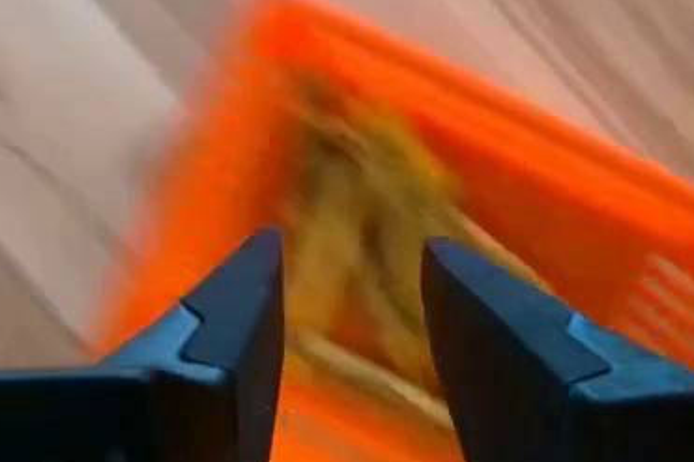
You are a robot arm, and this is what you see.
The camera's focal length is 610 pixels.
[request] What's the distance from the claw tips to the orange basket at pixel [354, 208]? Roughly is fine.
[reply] Around 0.08 metres.
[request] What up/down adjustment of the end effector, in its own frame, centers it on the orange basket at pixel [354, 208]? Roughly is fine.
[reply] 0.03 metres down.
